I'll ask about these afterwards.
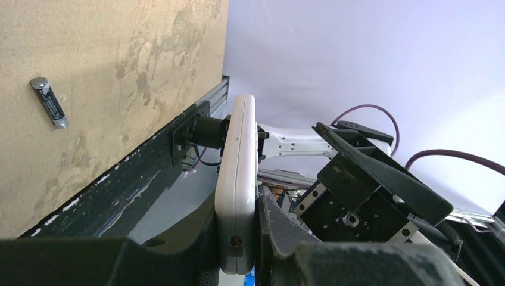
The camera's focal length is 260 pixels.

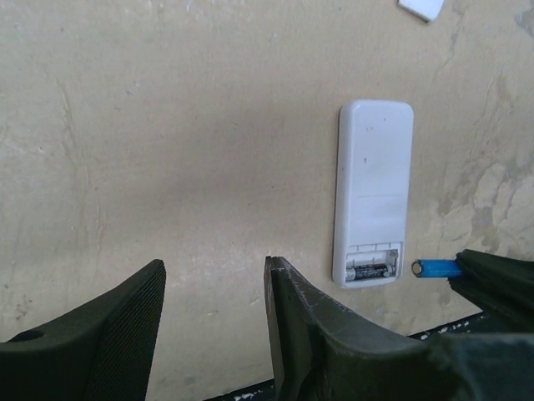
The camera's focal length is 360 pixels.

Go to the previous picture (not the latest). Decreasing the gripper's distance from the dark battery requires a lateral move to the left.
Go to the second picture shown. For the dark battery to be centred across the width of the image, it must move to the left.
